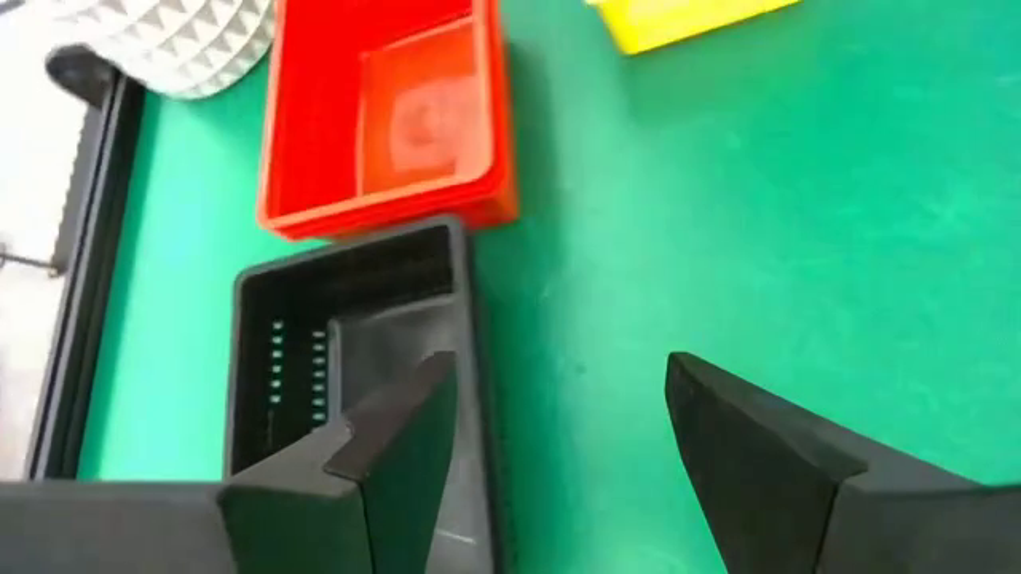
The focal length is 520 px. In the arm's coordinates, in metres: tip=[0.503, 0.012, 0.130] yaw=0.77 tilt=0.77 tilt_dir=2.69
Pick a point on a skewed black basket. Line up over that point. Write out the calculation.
Skewed black basket: pixel (348, 310)
Going straight down, the gripper lands at: (631, 437)
Gap right in the picture: about -0.135 m
Gap up in the picture: about 0.065 m
Picture right, in the arm's axes = (cos(yaw), sin(yaw)) = (cos(0.77), sin(0.77)) = (0.718, 0.696)
Picture up, in the arm's axes = (-sin(yaw), cos(yaw)) = (-0.696, 0.718)
Move = gap right * picture right + gap up * picture up = -0.135 * (0.718, 0.696) + 0.065 * (-0.696, 0.718) = (-0.142, -0.047) m
Goal = tip + move = (0.503, 0.012) + (-0.142, -0.047) = (0.361, -0.035) m
Distance to move = sqrt((-0.142)^2 + (-0.047)^2) = 0.150 m
Already lined up (within 0.02 m)? 0.150 >= 0.02, so no
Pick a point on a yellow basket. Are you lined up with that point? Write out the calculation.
Yellow basket: pixel (646, 23)
Going straight down, the gripper lands at: (631, 437)
Gap right in the picture: about 0.027 m
Gap up in the picture: about 0.186 m
Picture right, in the arm's axes = (cos(yaw), sin(yaw)) = (cos(0.77), sin(0.77)) = (0.718, 0.696)
Picture up, in the arm's axes = (-sin(yaw), cos(yaw)) = (-0.696, 0.718)
Move = gap right * picture right + gap up * picture up = 0.027 * (0.718, 0.696) + 0.186 * (-0.696, 0.718) = (-0.110, 0.152) m
Goal = tip + move = (0.503, 0.012) + (-0.110, 0.152) = (0.393, 0.164) m
Distance to move = sqrt((-0.110)^2 + 0.152^2) = 0.188 m
Lined up (within 0.02 m)? 0.188 >= 0.02, so no
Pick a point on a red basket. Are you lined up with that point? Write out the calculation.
Red basket: pixel (388, 137)
Going straight down, the gripper lands at: (631, 437)
Gap right in the picture: about -0.116 m
Gap up in the picture: about 0.162 m
Picture right, in the arm's axes = (cos(yaw), sin(yaw)) = (cos(0.77), sin(0.77)) = (0.718, 0.696)
Picture up, in the arm's axes = (-sin(yaw), cos(yaw)) = (-0.696, 0.718)
Move = gap right * picture right + gap up * picture up = -0.116 * (0.718, 0.696) + 0.162 * (-0.696, 0.718) = (-0.196, 0.036) m
Goal = tip + move = (0.503, 0.012) + (-0.196, 0.036) = (0.307, 0.048) m
Distance to move = sqrt((-0.196)^2 + 0.036^2) = 0.199 m
Lined up (within 0.02 m)? 0.199 >= 0.02, so no
